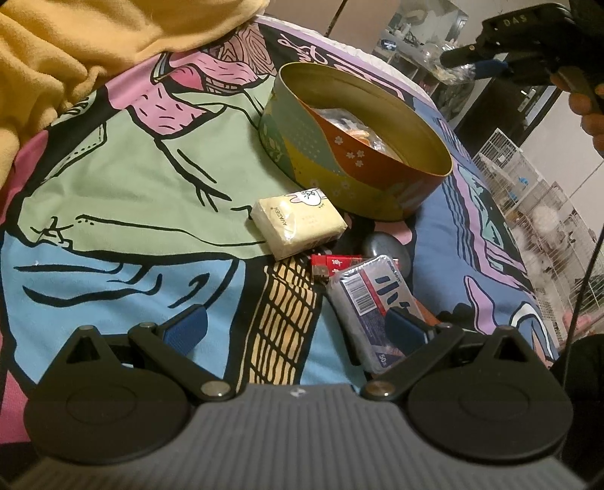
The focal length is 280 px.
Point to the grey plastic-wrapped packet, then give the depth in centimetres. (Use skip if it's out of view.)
(371, 302), 20.1 centimeters
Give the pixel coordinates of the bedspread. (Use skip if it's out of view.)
(125, 189)
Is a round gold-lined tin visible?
Yes
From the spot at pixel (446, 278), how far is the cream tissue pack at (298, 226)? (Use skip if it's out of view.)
20.1 centimeters
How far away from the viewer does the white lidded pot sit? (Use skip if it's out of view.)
skip
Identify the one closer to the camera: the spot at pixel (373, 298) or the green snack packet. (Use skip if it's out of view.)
skip
